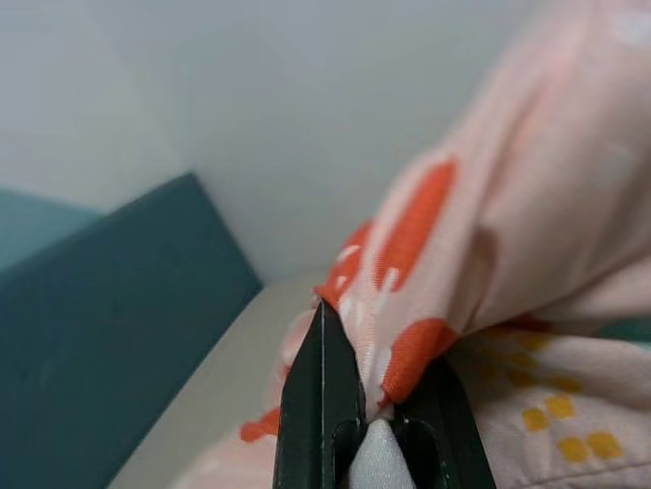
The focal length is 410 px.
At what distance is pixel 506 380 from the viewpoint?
0.282 ft

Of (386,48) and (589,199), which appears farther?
(386,48)

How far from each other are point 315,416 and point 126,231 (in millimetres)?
997

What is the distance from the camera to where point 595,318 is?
0.242ft

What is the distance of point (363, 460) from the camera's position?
2.49 inches

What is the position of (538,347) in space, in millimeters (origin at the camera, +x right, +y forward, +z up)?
(42, 81, -21)

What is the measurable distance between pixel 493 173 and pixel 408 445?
0.155 feet

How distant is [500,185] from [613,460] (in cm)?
5.7

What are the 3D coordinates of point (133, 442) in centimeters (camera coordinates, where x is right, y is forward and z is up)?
(-41.0, 87.5, -43.2)

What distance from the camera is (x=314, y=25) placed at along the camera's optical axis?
846mm

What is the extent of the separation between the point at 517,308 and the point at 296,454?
0.04 metres

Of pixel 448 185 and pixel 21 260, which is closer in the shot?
pixel 448 185

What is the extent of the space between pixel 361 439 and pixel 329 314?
28mm

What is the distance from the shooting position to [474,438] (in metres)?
0.07

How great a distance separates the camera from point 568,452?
0.256ft

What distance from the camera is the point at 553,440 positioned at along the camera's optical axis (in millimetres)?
80

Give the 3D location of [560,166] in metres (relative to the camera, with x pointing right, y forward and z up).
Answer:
(0.036, 0.063, 0.011)

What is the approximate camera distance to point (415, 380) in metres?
0.07

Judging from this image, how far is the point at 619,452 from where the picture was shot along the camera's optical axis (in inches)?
3.00
